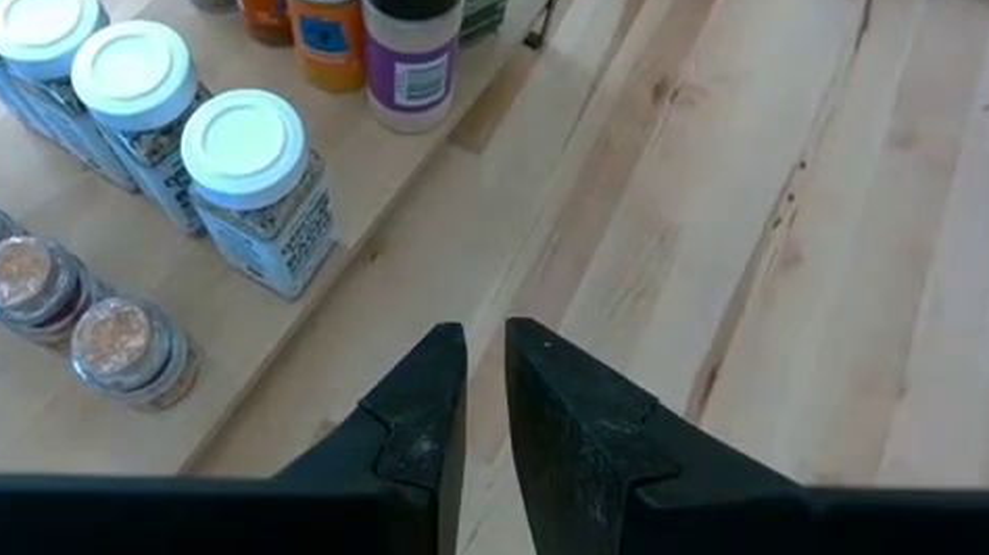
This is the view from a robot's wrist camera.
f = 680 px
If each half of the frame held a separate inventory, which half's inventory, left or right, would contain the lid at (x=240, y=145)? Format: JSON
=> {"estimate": "left"}
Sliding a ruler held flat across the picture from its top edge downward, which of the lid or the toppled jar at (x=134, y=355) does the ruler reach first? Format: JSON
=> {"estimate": "the lid"}
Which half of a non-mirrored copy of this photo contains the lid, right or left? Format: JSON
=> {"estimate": "left"}
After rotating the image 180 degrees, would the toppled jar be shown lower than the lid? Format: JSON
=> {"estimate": "no"}
